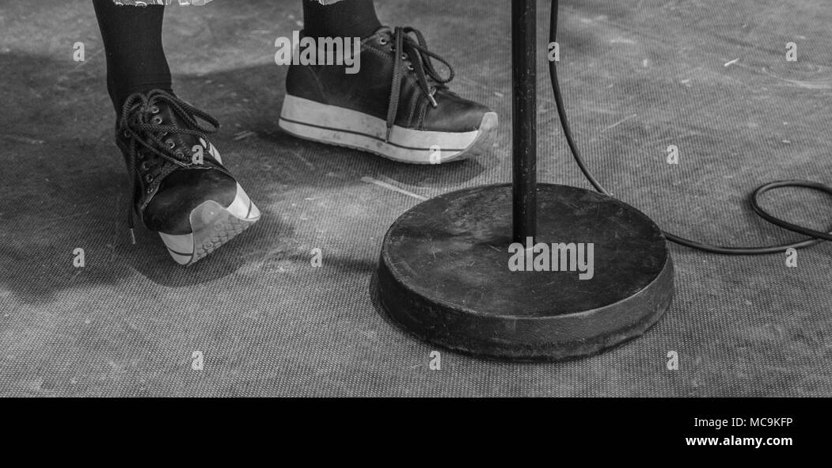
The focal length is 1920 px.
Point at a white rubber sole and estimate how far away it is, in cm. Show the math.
Pixel: (375, 132)
Endpoints: (279, 120), (484, 149)
Apparent size = sqrt((484 - 279)^2 + (149 - 120)^2) = 207 px
Physical size ≈ 22.1 cm
Distance from the camera = focal length * physical size / apparent size = 1920 * 22.1 / 207 = 205.0 cm
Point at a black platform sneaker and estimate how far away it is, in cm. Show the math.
Pixel: (388, 104)
Endpoints: (286, 88), (496, 121)
Apparent size = sqrt((496 - 286)^2 + (121 - 88)^2) = 213 px
Physical size ≈ 22.5 cm
Distance from the camera = focal length * physical size / apparent size = 1920 * 22.5 / 213 = 202.8 cm
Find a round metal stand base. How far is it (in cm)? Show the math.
Pixel: (523, 285)
Endpoints: (375, 272), (674, 275)
Apparent size = sqrt((674 - 375)^2 + (275 - 272)^2) = 299 px
Physical size ≈ 26.9 cm
Distance from the camera = focal length * physical size / apparent size = 1920 * 26.9 / 299 = 172.7 cm
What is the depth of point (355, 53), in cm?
204.3
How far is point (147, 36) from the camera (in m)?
1.948
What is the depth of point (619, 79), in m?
2.215
